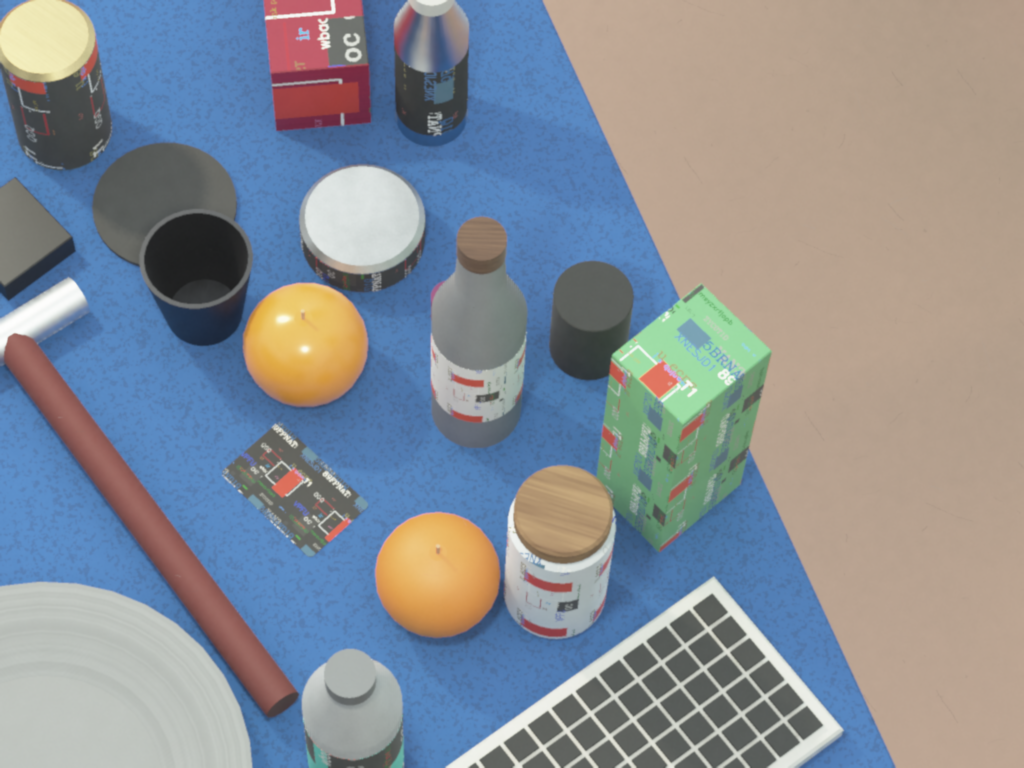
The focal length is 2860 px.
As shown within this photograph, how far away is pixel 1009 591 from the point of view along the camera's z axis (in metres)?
2.68

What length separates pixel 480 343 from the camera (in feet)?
5.78

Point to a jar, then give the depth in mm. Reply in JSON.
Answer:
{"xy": [559, 552], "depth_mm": 1712}

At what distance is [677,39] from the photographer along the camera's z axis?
2.94 m

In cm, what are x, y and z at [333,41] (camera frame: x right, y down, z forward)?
(-12.1, -23.3, 193.9)

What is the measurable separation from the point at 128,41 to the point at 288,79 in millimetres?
154

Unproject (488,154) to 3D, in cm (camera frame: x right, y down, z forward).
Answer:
(-1.6, -16.0, 199.2)

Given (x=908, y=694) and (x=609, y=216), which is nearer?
(x=609, y=216)

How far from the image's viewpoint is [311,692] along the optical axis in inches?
66.20

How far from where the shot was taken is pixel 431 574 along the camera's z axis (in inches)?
69.85

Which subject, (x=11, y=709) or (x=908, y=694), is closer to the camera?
(x=11, y=709)

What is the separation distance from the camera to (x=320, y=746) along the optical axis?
1.69 metres

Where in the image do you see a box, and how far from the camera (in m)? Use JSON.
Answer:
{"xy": [28, 239], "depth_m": 1.928}

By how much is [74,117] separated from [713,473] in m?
0.49

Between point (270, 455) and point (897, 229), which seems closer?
point (270, 455)

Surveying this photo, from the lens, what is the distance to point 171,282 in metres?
1.92

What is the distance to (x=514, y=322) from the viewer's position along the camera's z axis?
69.48 inches

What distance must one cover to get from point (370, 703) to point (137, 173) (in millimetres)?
487

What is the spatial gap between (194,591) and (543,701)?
23.2 cm
